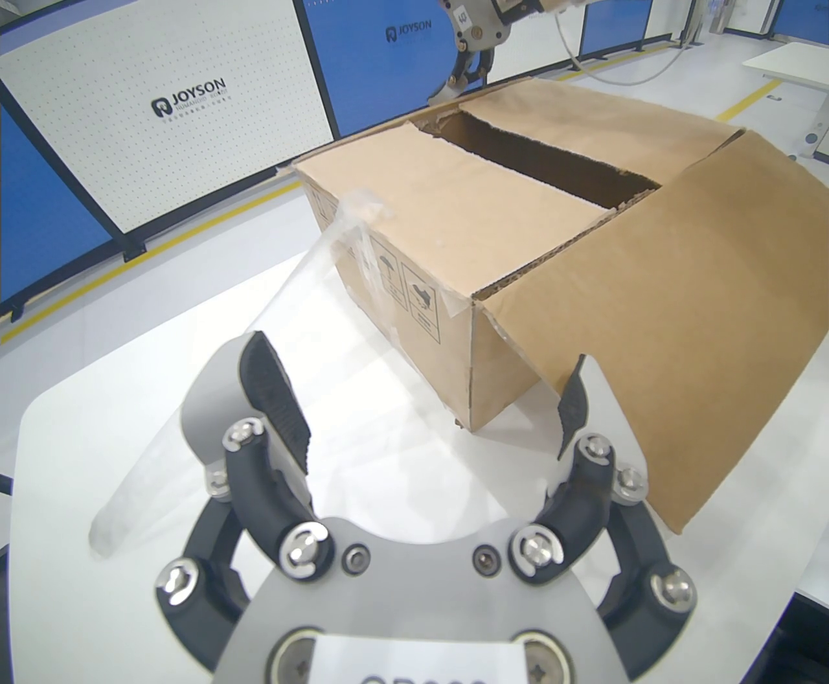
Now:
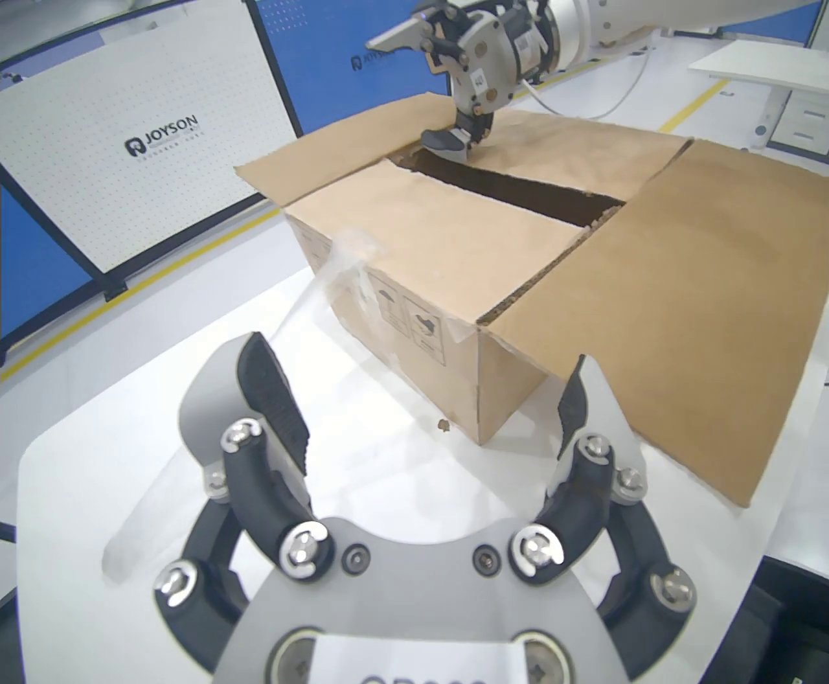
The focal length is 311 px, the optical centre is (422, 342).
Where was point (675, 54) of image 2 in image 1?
[724, 52]
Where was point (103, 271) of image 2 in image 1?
[124, 231]
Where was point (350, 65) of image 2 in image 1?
[384, 37]
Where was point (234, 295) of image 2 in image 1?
[251, 264]
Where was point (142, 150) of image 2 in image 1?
[168, 111]
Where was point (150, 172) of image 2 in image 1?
[175, 134]
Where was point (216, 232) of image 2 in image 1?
[237, 200]
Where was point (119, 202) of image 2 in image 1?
[143, 162]
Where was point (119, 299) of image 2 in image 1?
[138, 260]
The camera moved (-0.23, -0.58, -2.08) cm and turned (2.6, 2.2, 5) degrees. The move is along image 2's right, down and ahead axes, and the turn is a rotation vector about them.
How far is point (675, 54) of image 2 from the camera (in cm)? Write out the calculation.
In image 1: (724, 52)
Lens distortion: too large to triangulate
Depth ≈ 396.5 cm
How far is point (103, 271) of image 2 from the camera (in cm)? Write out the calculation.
In image 1: (124, 231)
Lens distortion: too large to triangulate
Depth ≈ 171.8 cm
